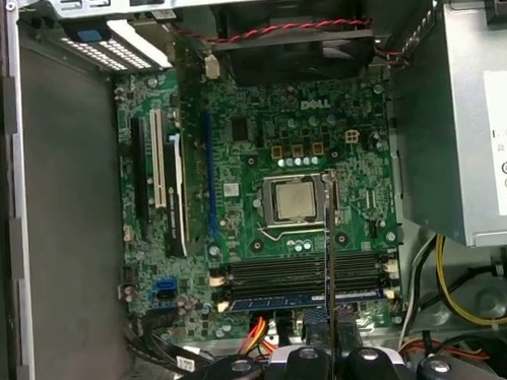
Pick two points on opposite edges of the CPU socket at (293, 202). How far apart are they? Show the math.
True size ≈ 4.4 cm
Opposite edges: (292, 175), (295, 225)
Size in the image = √((295 - 292)² + (225 - 175)²) = 50 px
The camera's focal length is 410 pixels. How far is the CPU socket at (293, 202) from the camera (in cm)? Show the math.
Distance from the camera = focal length · true size / size in the image = 410 · 4.4 / 50 = 36.1 cm
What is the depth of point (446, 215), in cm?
24.6
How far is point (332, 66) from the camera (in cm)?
29.4
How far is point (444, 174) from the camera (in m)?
0.24
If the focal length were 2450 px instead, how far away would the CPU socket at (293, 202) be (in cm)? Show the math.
Distance from the camera = focal length · true size / size in the image = 2450 · 4.4 / 50 = 215.6 cm
